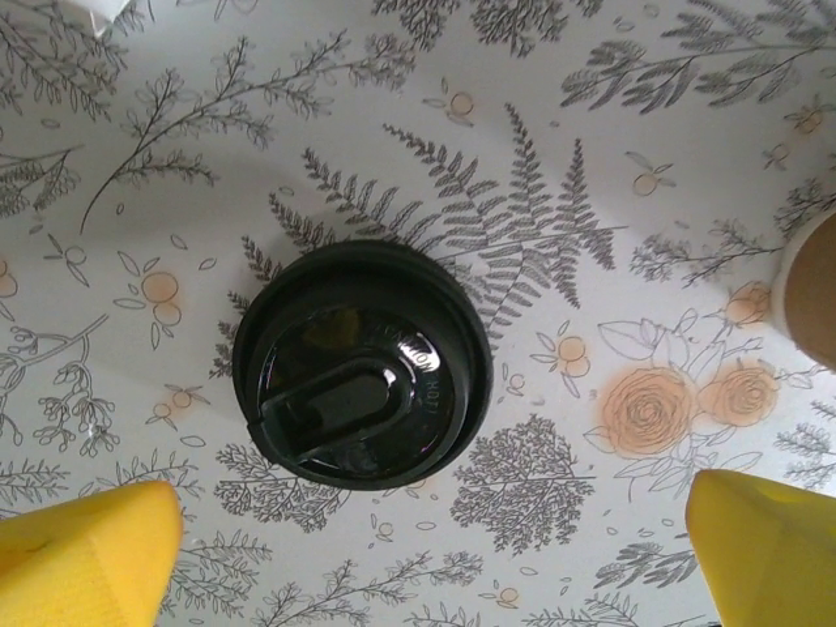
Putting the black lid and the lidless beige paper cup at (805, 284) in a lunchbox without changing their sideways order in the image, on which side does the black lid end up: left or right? Left.
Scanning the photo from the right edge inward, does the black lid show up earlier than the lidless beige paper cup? No.
